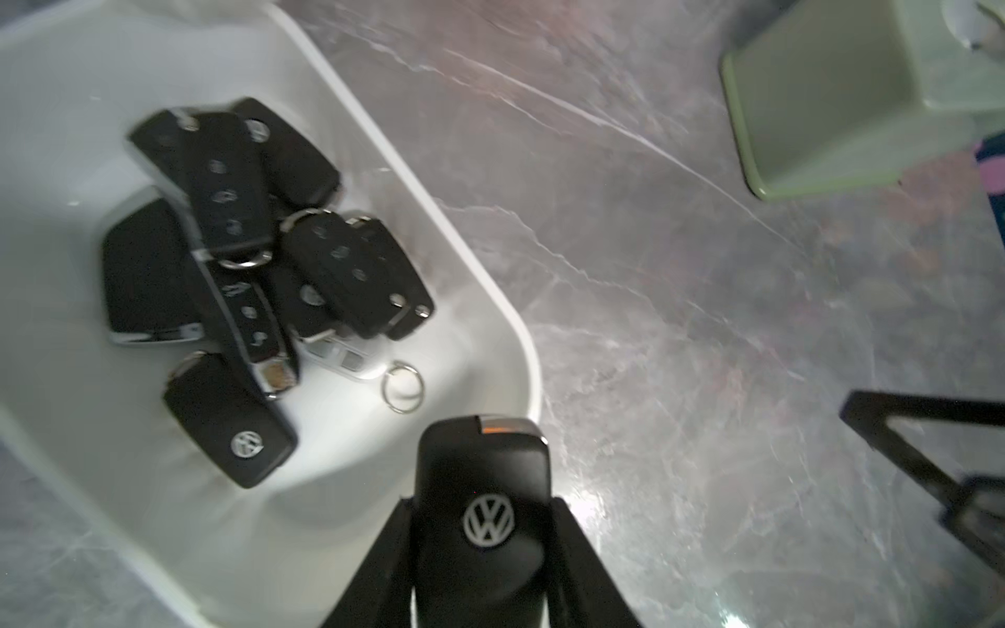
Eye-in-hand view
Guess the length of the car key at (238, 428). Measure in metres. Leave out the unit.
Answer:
0.064
